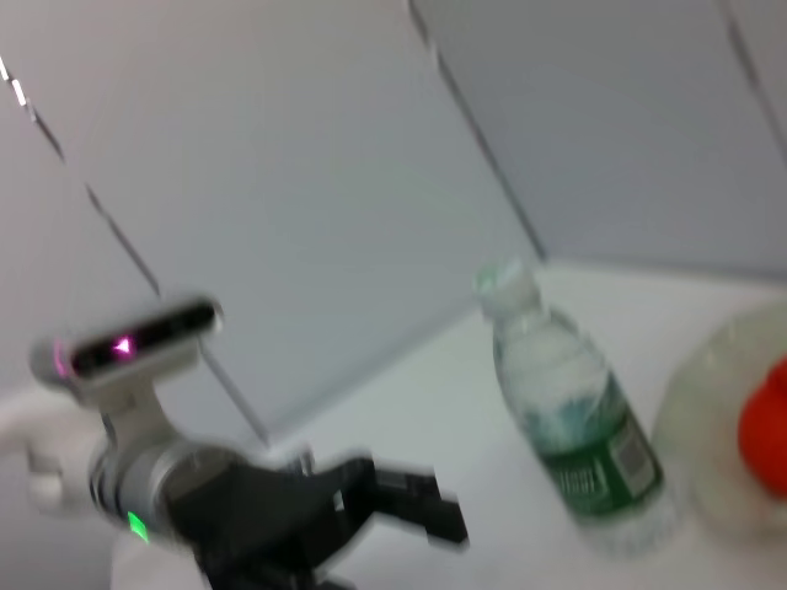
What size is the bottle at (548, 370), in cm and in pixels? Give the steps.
Physical size ~ 17.7 cm
Opposite edges: (487, 267), (652, 546)
Size in pixels = sqrt((652 - 487)**2 + (546 - 267)**2) = 324 px
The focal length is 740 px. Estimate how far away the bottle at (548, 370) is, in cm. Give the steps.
Depth = focal length * physical size / size in pixels = 740 * 17.7 / 324 = 40.4 cm
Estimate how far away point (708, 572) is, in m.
0.38
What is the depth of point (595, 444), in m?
0.39
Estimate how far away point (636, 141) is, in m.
0.65
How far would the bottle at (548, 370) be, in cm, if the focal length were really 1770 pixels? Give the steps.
Depth = focal length * physical size / size in pixels = 1770 * 17.7 / 324 = 96.7 cm
